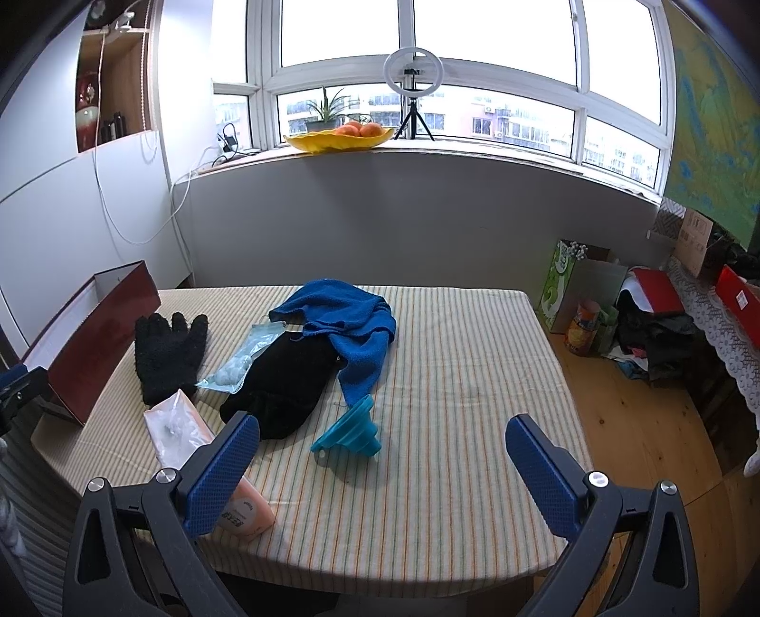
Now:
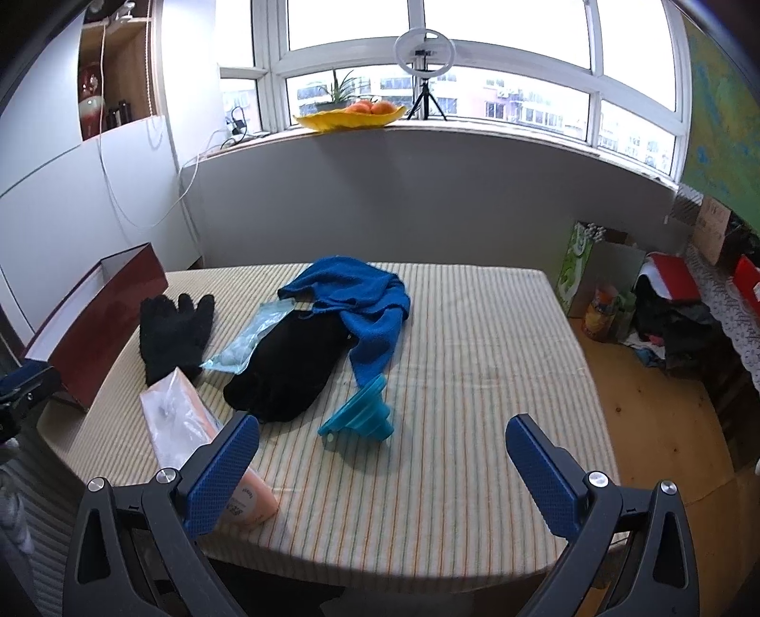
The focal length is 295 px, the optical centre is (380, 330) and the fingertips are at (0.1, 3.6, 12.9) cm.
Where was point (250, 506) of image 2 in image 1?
[249, 518]
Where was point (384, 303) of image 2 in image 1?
[370, 326]
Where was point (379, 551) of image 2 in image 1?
[371, 558]
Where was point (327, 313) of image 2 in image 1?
[316, 335]
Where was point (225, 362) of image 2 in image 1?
[220, 382]
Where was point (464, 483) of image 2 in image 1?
[448, 494]
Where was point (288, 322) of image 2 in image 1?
[280, 344]
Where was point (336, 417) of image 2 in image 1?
[327, 435]
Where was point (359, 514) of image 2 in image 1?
[351, 524]
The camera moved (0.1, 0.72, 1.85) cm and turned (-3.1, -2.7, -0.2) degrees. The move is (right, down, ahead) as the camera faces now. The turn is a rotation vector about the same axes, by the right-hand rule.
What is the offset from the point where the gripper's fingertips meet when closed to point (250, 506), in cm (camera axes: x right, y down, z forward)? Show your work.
In image 1: (249, 518)
Lens distortion: too large to triangulate
Depth by eye ~ 16.1 cm
Right of the camera ~ -9.0 cm
Down from the camera ~ 12.0 cm
Offset = (right, down, depth) - fingertips = (-9.0, 12.0, 16.1) - (0.1, 3.6, 12.9) = (-9.1, 8.4, 3.2) cm
If I closed now, would that point be between the fingertips? no
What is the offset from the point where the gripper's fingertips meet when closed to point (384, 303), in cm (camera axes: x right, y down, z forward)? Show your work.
In image 1: (370, 326)
Lens distortion: small
Without the rotation = (370, 326) rotated by (3.1, 2.7, 0.2) degrees = (384, 310)
Shift in y = 310 - 303 = 7 px, too small to triangulate
Depth by eye ~ 35.0 cm
Right of the camera = (x - centre x) * depth / focal length = (384 - 380) * 35.0 / 295 = 0.5 cm
Down from the camera = (y - centre y) * depth / focal length = (303 - 330) * 35.0 / 295 = -3.2 cm
Offset = (right, down, depth) - fingertips = (0.5, -3.2, 35.0) - (0.1, 3.6, 12.9) = (0.4, -6.8, 22.1) cm
If I closed now, would that point be between the fingertips? no
